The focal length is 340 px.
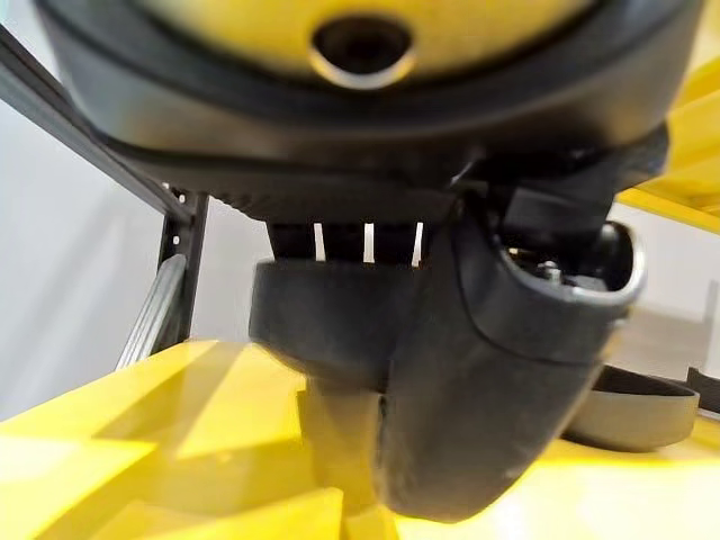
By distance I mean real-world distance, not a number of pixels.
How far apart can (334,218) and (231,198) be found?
0.022 metres

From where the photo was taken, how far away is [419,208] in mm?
68

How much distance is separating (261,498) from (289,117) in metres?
0.150

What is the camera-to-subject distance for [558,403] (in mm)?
64

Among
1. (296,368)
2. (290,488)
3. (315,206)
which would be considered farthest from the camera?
(290,488)

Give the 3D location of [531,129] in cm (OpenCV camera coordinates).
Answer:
(2.3, -2.3, 5.1)

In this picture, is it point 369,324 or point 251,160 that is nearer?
point 251,160

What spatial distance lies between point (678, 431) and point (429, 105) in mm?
333

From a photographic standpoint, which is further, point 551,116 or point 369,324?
point 369,324

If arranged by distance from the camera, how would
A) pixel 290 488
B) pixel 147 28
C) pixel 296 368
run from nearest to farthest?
pixel 147 28
pixel 296 368
pixel 290 488

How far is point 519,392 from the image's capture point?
64 millimetres

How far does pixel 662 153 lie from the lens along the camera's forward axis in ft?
0.195

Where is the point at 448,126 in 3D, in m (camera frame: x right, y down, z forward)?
(0.011, -0.023, 0.051)

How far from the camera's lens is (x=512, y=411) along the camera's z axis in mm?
66

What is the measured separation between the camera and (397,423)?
0.082 m

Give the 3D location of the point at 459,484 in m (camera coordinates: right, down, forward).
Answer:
(0.019, 0.045, 0.078)

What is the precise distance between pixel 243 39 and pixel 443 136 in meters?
0.030

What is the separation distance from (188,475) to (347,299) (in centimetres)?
12.7

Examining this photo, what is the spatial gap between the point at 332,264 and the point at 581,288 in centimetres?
5.6

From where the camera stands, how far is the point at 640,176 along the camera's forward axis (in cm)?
6.1

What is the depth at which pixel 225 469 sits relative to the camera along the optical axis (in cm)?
15.9

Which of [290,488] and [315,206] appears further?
[290,488]

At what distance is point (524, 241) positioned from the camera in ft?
0.210
